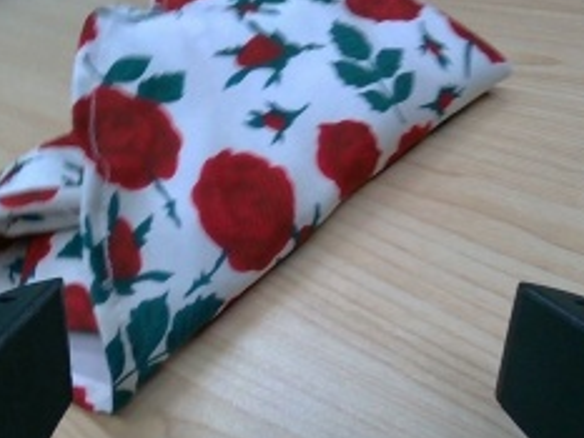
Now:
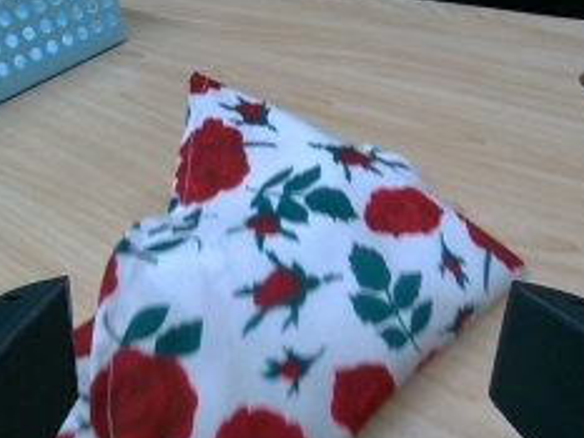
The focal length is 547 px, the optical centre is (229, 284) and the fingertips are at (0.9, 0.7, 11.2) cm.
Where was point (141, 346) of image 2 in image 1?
[124, 87]
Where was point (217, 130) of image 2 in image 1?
out of view
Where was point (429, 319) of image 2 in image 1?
[412, 88]
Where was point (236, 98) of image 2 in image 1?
out of view
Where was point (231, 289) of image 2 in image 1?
[213, 49]
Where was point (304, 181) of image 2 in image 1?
out of view
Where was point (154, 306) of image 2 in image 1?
[135, 56]
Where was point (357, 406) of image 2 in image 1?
[342, 158]
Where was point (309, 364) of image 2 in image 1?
[293, 117]
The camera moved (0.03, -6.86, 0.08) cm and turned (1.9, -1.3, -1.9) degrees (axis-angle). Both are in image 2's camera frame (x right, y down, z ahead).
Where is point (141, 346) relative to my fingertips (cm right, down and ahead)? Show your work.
Match in image 1: (124, 87)
Lens distortion: small
Without the rotation = (124, 87) rotated by (-1.9, 1.3, 1.9) degrees = (144, 105)
Disparity in y = 105 - 346 = -241 px
Pixels from centre = 105 - 284 = -179 px
Depth = (focal length × move down - pixels from centre × move ahead) / disparity = (547 × (-6.86) - (-179) × 0.08) / (-241) = (-3752.42 - (-14.32)) / (-241) = -3738.1 / (-241) = 15.5 cm
Right of the camera = (x - centre x) × depth / focal length = (141 - 229) × 15.5 / 547 = -2.5 cm
Down from the camera = (y - centre y) × depth / focal length = (346 - 284) × 15.5 / 547 = 1.8 cm
Offset = (right, down, depth) - fingertips = (-2.5, 1.8, 15.5) - (0.9, 0.7, 11.2) = (-3.4, 1.1, 4.3) cm
If I closed now, would that point be between the fingertips? no
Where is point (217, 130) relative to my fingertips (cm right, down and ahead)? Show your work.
Match in image 1: out of view, so can't triangulate
Estimated depth ≈ 22.7 cm
Right of the camera = (x - centre x) × depth / focal length = (217 - 229) × 22.7 / 547 = -0.5 cm
Down from the camera = (y - centre y) × depth / focal length = (130 - 284) × 22.7 / 547 = -6.4 cm
Offset = (right, down, depth) - fingertips = (-0.5, -6.4, 22.7) - (0.9, 0.7, 11.2) = (-1.4, -7.1, 11.5) cm
If I closed now, would that point be between the fingertips? no
